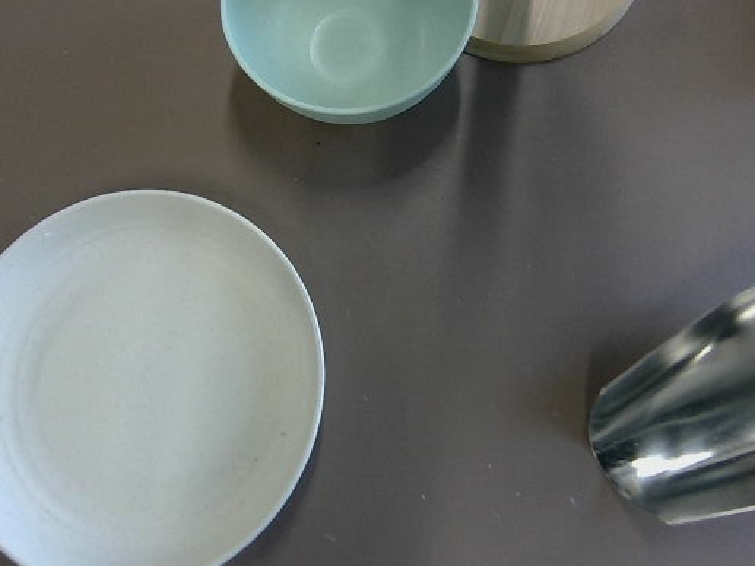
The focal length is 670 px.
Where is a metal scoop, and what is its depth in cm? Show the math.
Pixel: (722, 422)
Edge pixels: (705, 315), (744, 510)
Span in the image = √((744 − 705)² + (510 − 315)²) = 199 px
True span ≈ 9.2 cm
Distance from the camera = focal length × true span / span in the image = 670 × 9.2 / 199 = 31.0 cm
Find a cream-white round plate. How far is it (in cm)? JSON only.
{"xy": [135, 371], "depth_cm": 36.9}
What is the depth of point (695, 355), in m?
0.328
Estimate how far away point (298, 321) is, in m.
0.362
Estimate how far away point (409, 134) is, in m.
0.391
